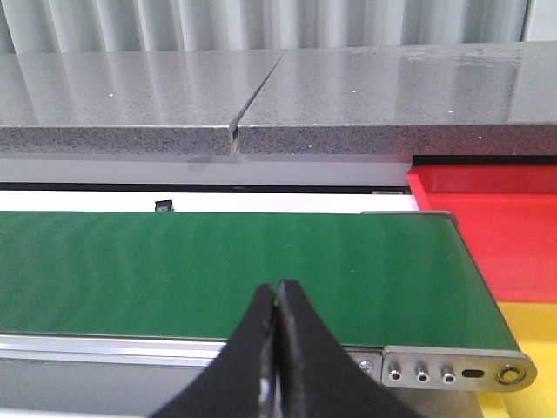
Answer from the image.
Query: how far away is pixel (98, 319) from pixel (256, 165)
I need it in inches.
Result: ~12.6in.
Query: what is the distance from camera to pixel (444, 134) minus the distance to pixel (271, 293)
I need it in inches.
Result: ~15.5in.
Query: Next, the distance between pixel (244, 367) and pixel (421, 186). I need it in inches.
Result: ~18.1in.
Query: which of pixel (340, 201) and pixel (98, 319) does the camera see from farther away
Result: Pixel (340, 201).
